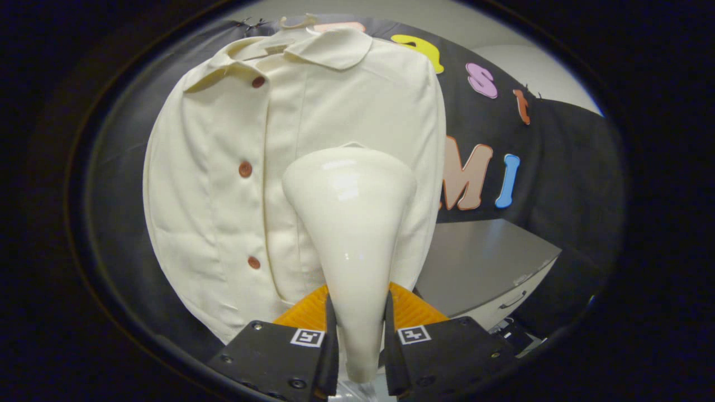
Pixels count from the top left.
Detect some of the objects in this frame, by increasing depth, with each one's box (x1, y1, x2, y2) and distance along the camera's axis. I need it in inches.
1. brown letter M: [443, 136, 493, 210]; 23.2 in
2. blue letter I: [495, 154, 520, 208]; 24.3 in

